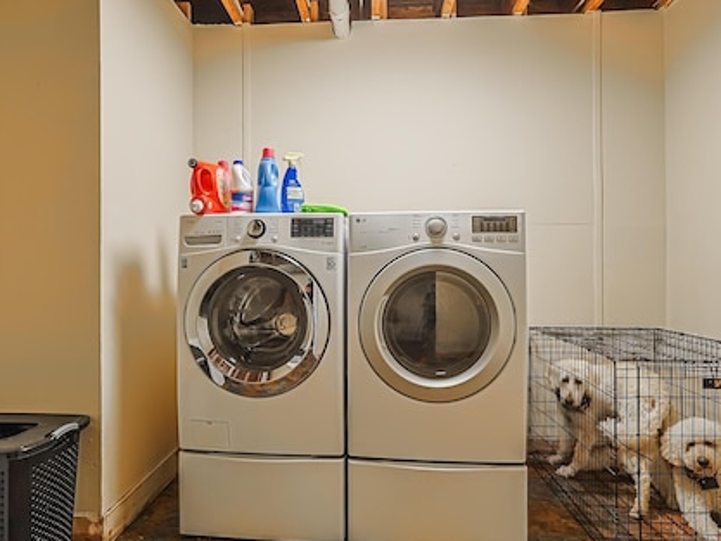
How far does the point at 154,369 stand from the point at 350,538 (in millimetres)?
1090

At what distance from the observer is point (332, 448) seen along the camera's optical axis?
2213 mm

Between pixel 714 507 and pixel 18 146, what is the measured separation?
2693mm

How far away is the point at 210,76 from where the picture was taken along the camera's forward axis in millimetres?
3294

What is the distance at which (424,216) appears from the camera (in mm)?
2187

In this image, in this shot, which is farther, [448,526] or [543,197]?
[543,197]

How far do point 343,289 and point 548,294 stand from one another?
1.43m

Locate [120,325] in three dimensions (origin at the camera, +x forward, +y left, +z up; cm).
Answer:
(228, 88, -20)

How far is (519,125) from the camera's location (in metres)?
3.22

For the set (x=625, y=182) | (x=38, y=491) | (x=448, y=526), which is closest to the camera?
(x=38, y=491)

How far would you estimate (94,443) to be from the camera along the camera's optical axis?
2.12m

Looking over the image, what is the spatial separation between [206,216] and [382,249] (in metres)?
0.65

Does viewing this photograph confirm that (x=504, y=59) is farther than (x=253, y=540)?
Yes

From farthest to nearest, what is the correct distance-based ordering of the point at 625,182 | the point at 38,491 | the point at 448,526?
the point at 625,182
the point at 448,526
the point at 38,491

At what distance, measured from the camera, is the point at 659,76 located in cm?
319

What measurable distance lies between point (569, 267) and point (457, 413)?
1.38m

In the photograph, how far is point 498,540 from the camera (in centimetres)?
212

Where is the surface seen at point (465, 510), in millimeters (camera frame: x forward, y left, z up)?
(2135, -354, -811)

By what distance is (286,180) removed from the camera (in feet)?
8.11

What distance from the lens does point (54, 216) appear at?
7.00 ft

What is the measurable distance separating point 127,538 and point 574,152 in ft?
8.72

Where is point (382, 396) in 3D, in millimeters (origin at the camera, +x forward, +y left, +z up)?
(2199, -77, -441)
